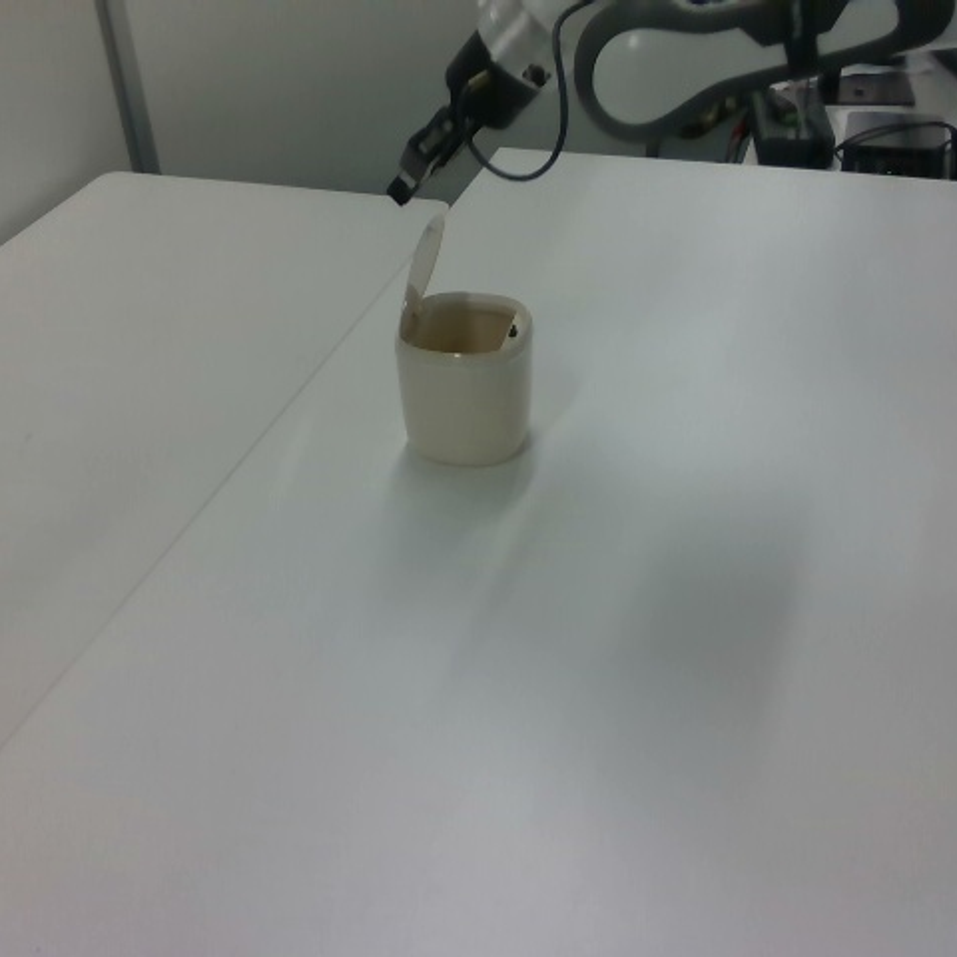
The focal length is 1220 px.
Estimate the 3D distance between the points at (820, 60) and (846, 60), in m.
0.017
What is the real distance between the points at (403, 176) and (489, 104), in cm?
12.4
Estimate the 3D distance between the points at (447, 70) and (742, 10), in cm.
28.4
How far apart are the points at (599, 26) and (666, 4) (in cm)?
5.0
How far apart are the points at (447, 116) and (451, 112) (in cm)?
0.6
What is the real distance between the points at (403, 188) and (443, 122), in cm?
9.3
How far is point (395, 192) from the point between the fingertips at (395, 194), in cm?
1.6
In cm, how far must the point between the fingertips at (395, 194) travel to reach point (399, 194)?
1.8
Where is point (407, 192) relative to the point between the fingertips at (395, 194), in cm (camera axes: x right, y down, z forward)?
1.1, 0.1, -1.4
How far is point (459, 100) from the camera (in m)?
1.030
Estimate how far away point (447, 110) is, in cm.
103.9
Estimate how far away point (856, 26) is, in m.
0.824
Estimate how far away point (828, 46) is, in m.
0.835
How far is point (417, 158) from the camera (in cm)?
105.6
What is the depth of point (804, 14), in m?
0.829
